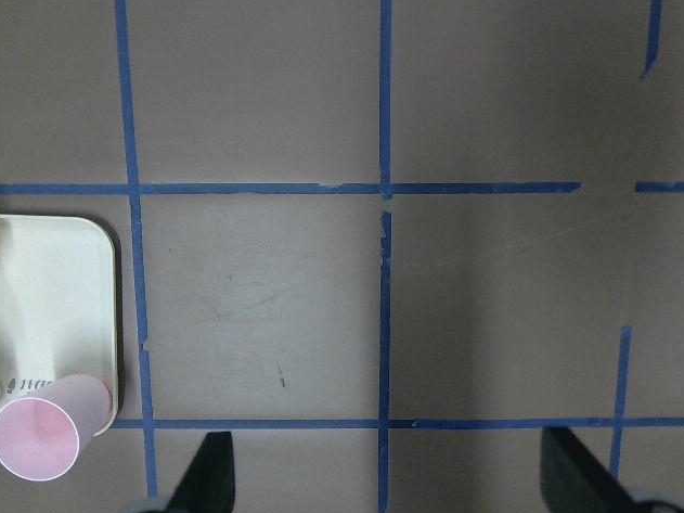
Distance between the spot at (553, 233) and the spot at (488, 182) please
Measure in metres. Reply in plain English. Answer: A string stretched from the spot at (553, 233) to the spot at (488, 182) would measure 0.081 m.
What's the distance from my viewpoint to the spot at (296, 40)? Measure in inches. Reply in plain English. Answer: The spot at (296, 40) sits 18.1 in from the camera.
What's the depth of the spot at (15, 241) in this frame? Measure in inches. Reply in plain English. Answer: The distance between the lens and the spot at (15, 241) is 19.2 in.
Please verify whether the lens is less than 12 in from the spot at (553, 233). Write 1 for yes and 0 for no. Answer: 0
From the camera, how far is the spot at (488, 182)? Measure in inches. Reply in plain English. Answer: From the lens, the spot at (488, 182) is about 18.8 in away.
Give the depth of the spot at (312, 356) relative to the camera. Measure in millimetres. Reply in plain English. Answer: Looking through the camera, the spot at (312, 356) is about 505 mm away.
